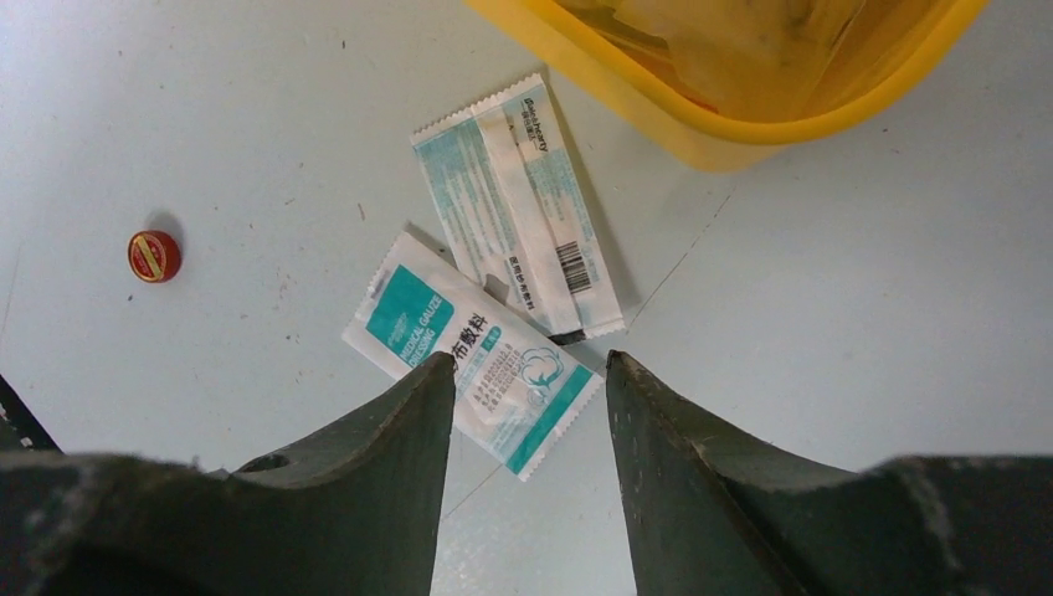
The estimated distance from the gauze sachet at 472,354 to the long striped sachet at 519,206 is 6.4 centimetres.
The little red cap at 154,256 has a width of 2.7 centimetres.
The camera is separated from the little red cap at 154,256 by 25.8 centimetres.
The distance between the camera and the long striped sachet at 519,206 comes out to 20.9 centimetres.
